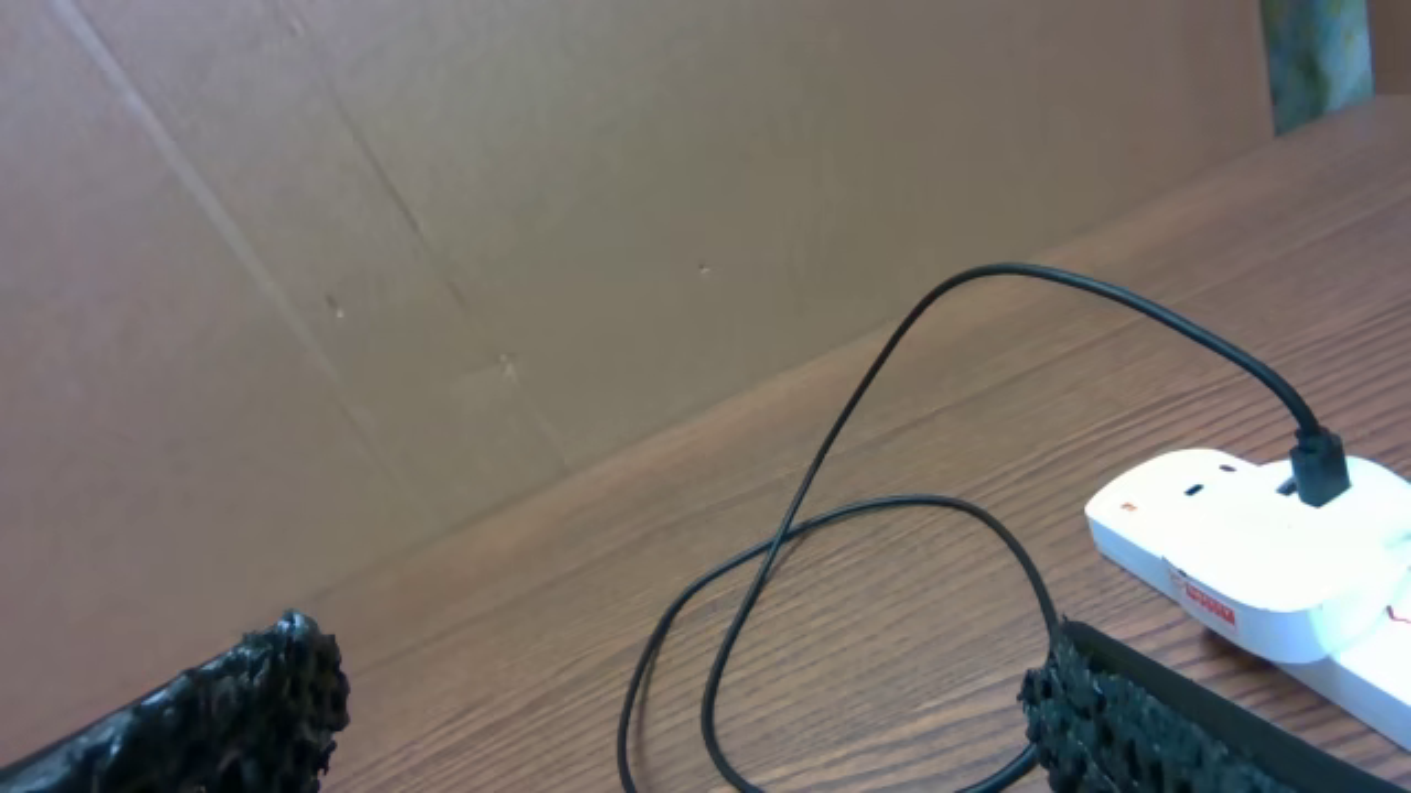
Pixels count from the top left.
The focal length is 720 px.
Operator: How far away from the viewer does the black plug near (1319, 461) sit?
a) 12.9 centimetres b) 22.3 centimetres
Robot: b)
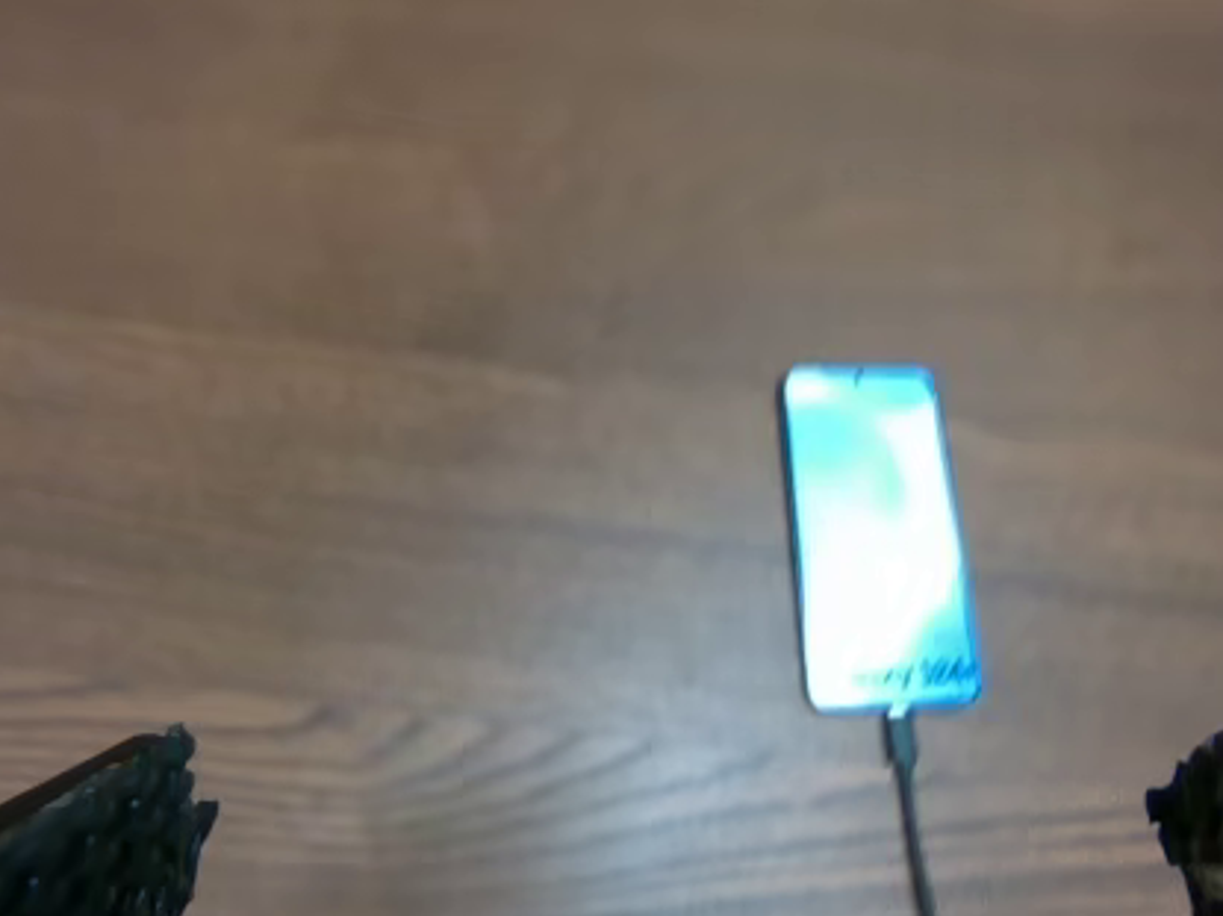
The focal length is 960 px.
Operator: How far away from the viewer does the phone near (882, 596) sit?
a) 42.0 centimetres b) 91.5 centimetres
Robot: a)
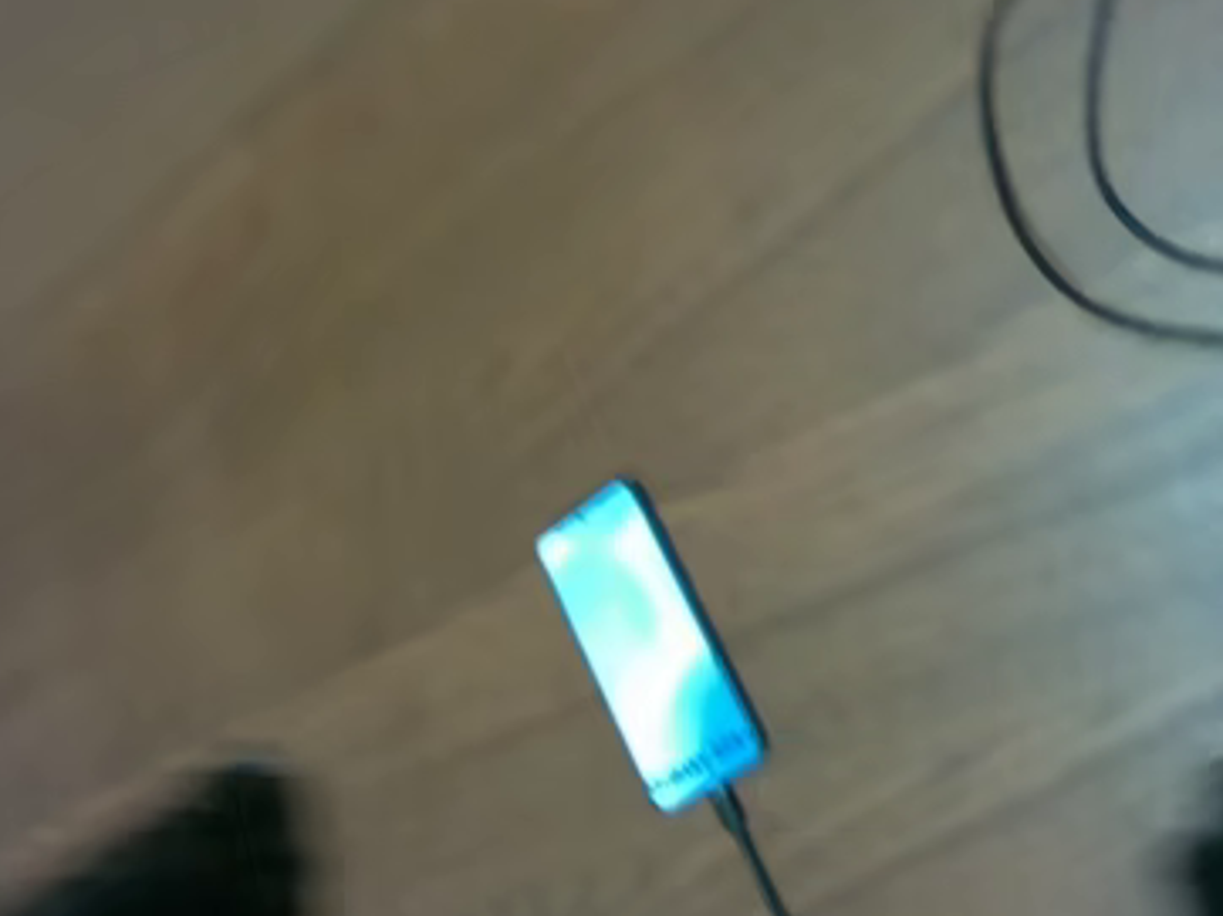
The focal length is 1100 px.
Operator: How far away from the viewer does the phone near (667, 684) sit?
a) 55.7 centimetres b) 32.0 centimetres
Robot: a)
